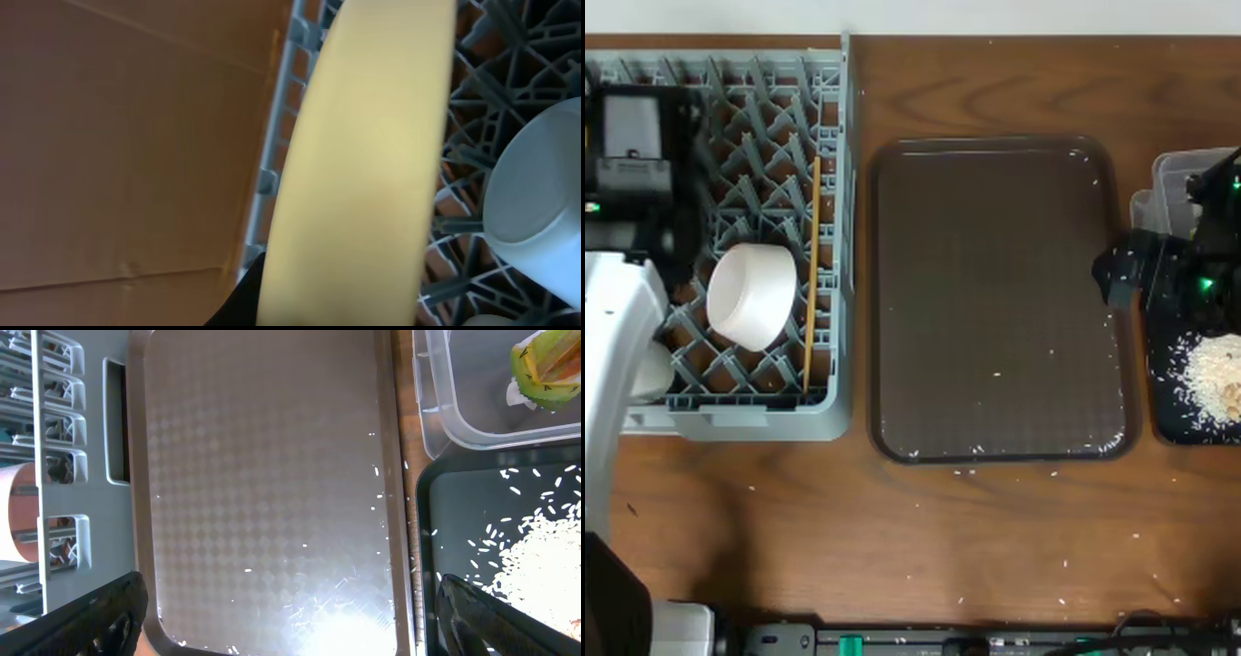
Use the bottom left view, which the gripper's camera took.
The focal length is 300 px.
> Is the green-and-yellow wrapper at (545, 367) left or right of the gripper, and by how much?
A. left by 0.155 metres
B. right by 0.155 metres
B
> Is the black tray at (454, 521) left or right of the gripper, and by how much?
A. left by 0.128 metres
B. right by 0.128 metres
B
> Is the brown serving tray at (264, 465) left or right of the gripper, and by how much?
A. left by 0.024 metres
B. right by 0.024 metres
A
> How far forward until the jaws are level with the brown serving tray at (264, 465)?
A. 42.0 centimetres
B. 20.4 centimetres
B
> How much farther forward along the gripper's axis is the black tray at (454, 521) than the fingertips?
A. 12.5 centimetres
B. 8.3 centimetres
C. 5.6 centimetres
A
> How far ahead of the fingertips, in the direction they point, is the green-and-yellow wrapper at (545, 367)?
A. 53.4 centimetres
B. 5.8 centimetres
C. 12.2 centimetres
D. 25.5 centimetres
C
